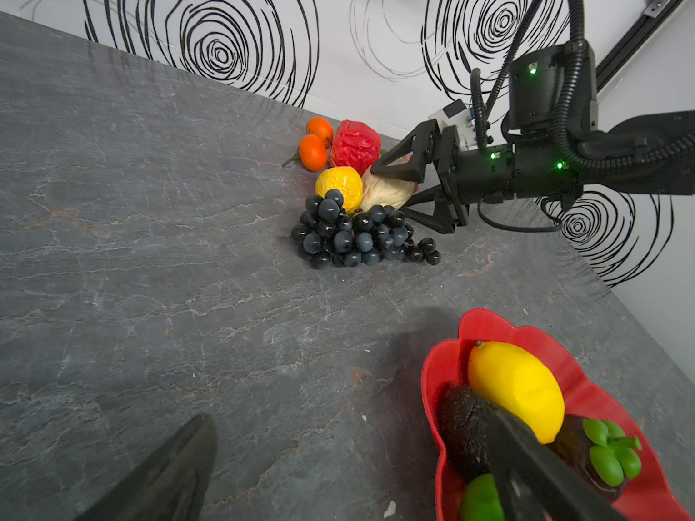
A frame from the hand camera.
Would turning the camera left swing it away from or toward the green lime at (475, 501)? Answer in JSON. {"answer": "away from"}
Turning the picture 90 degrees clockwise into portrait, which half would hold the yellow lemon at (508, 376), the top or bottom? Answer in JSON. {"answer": "bottom"}
